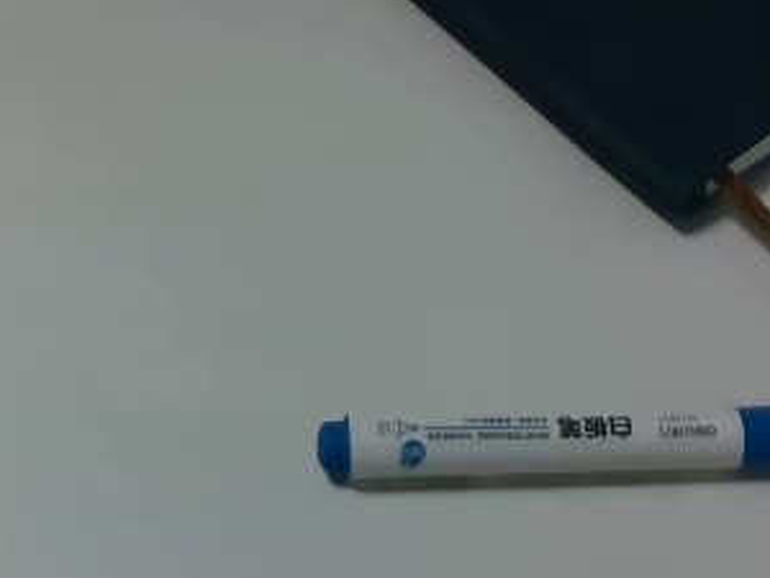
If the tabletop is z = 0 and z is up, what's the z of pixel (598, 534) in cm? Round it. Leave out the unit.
0
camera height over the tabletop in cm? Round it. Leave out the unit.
34
